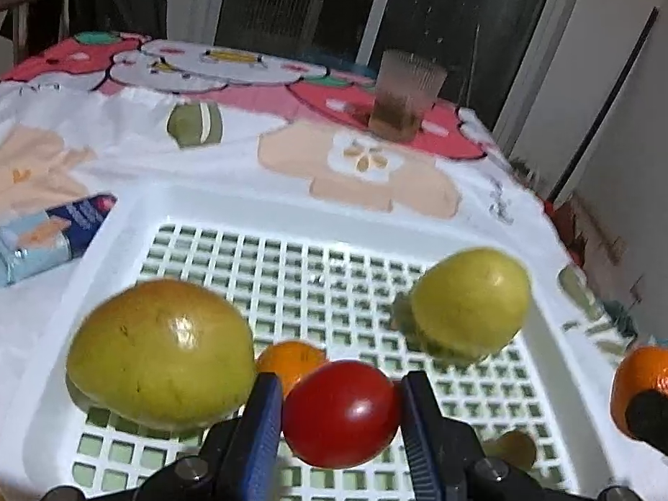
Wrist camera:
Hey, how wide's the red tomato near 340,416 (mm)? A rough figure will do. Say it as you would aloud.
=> Thirty-three millimetres.
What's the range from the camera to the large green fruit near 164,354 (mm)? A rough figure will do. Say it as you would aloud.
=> One hundred fifty-nine millimetres.
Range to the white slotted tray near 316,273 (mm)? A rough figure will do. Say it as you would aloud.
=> Three hundred four millimetres.
